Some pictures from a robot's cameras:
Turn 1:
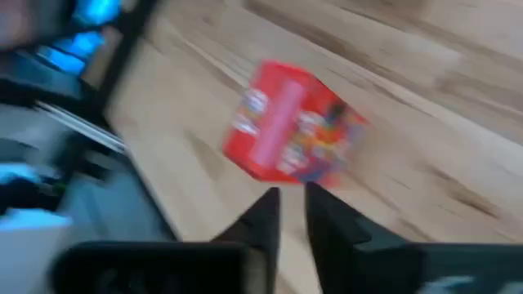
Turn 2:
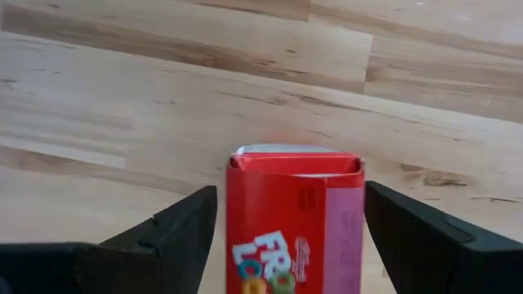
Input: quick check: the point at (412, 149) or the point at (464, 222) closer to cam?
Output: The point at (464, 222)
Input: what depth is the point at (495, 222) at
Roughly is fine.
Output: Approximately 20 centimeters
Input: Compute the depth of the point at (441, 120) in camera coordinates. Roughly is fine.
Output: Approximately 19 centimeters
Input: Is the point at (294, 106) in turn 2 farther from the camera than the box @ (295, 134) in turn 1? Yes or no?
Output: Yes
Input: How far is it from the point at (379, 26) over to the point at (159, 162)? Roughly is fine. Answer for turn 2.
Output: Approximately 19 centimeters
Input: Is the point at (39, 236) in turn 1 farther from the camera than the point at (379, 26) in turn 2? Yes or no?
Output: Yes
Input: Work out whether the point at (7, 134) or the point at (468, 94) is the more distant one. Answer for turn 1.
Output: The point at (7, 134)
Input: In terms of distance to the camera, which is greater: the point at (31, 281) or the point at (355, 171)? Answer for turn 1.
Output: The point at (31, 281)
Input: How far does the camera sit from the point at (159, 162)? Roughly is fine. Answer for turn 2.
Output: Approximately 21 centimeters
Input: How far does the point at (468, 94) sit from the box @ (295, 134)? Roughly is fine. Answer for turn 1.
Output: Approximately 15 centimeters
